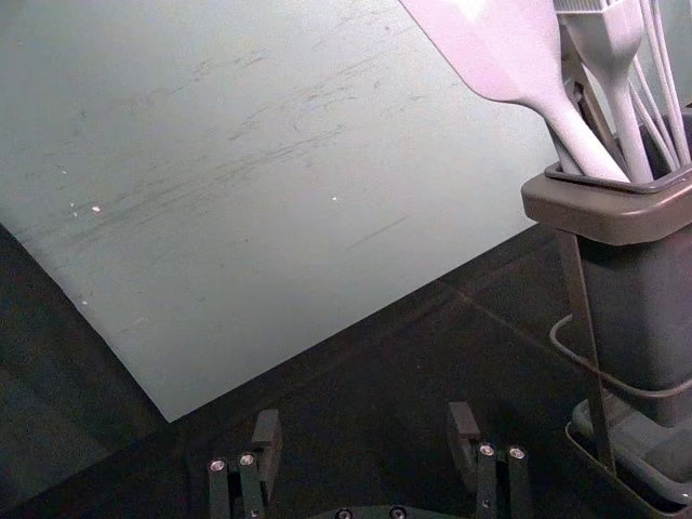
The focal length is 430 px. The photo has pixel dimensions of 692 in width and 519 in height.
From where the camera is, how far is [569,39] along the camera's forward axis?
0.149m

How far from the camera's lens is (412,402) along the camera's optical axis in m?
0.334

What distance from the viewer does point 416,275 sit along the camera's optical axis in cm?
79.6

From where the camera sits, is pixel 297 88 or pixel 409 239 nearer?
pixel 297 88

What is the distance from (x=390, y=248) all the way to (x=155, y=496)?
521mm

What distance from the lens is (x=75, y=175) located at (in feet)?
1.850

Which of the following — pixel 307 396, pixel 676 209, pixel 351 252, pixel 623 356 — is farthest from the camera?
pixel 351 252

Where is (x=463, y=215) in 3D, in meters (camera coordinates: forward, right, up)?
(0.789, 0.214, 0.069)

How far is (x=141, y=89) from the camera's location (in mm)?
557

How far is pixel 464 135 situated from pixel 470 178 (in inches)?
3.11

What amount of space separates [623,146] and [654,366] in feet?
0.301

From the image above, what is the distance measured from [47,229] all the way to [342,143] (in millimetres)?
435

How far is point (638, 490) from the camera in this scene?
0.228 meters

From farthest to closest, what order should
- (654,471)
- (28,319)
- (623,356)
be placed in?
(28,319)
(654,471)
(623,356)

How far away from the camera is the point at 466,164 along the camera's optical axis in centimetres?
75.6

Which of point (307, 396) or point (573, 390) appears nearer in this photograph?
point (573, 390)

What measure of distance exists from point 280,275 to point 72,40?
418mm

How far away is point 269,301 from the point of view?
2.343 feet

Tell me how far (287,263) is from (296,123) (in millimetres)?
222

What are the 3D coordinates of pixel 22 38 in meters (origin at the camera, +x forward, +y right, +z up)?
(0.502, -0.386, 0.255)

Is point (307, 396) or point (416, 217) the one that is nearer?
point (307, 396)

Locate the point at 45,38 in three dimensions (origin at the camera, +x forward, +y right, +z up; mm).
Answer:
(508, -364, 259)

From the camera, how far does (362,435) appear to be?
0.324 meters
